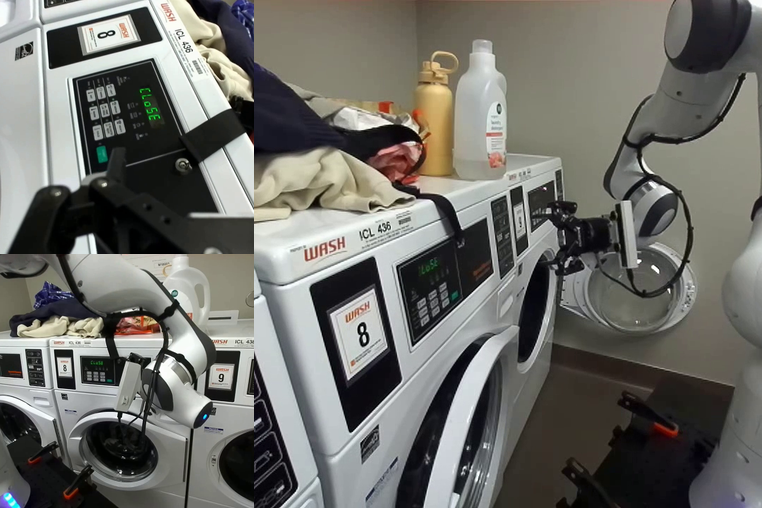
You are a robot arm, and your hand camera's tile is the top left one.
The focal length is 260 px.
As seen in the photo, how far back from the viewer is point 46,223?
0.092m

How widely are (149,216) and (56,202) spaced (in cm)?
3.8

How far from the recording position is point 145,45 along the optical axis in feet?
1.443

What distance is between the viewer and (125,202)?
0.311ft

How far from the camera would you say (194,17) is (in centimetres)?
50.6

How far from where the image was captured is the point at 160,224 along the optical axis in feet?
0.272

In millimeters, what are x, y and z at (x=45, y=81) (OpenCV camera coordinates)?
(-134, -76, 438)

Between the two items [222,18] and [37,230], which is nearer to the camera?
[37,230]

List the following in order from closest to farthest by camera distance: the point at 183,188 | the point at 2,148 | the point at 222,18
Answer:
1. the point at 183,188
2. the point at 2,148
3. the point at 222,18

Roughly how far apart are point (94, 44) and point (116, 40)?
41 mm

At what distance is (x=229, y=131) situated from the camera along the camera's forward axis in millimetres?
319

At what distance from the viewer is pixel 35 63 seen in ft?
1.536

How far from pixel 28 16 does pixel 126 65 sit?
10.50 inches

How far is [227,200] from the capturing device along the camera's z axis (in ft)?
0.910

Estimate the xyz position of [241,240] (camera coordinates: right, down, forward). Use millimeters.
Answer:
(37, 37, 82)

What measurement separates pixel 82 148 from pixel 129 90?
113 mm

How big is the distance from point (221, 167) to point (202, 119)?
7.4 centimetres

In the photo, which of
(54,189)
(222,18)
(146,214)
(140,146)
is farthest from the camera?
(222,18)

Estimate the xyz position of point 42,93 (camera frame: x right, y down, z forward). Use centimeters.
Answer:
(-13.3, -5.4, 42.3)

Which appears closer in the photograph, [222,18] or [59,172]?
[59,172]

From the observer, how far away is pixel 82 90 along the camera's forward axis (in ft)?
1.340

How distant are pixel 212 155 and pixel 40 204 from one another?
0.815ft

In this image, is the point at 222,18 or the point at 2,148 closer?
the point at 2,148
